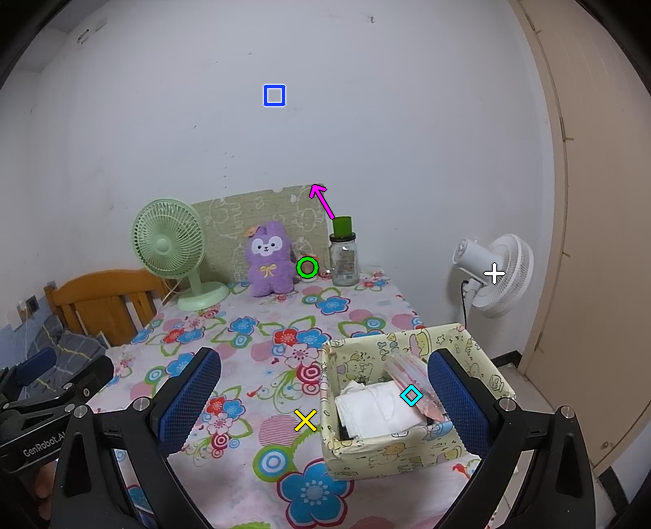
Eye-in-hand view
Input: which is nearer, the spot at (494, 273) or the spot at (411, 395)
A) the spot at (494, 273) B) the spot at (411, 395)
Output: B
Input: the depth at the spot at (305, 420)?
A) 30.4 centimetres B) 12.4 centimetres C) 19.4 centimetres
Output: A
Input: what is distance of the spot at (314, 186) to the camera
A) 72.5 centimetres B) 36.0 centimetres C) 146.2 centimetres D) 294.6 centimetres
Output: A
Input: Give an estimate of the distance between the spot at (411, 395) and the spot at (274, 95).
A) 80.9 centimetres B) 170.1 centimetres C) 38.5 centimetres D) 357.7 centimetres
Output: A
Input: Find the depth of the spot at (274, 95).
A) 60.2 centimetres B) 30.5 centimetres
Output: A
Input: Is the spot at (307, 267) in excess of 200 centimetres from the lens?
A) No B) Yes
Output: A
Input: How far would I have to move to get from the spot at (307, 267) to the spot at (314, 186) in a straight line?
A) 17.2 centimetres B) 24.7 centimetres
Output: B
